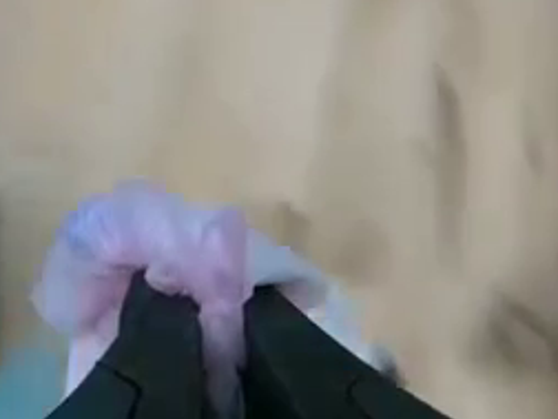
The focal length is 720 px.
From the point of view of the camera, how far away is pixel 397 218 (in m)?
0.366

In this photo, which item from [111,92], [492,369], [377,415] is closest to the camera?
[377,415]

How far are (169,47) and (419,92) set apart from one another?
0.451ft

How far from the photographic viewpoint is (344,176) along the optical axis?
1.225ft

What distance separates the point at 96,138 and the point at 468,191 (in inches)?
7.52

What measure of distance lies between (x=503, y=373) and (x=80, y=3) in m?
0.297

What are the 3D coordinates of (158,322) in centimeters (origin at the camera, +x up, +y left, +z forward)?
(-1.4, 1.5, 8.7)

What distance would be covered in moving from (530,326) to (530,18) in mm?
173

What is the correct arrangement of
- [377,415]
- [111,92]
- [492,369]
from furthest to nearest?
1. [111,92]
2. [492,369]
3. [377,415]

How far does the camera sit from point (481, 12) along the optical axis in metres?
0.417

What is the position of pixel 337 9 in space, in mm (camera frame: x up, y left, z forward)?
(113, -31, 414)

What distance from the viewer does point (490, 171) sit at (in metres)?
0.379

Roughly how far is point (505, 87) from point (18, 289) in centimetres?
27.2

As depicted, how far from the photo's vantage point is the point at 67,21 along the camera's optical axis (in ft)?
1.321

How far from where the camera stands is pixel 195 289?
0.098 meters

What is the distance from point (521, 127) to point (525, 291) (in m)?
0.087

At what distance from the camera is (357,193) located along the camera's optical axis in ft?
1.214

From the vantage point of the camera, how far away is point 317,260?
1.166ft

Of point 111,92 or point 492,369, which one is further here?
point 111,92

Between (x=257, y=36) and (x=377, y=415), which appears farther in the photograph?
(x=257, y=36)

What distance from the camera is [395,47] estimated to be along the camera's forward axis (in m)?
0.405

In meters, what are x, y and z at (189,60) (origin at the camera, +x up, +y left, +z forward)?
(0.083, 0.051, 0.396)

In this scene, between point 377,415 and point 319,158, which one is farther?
point 319,158
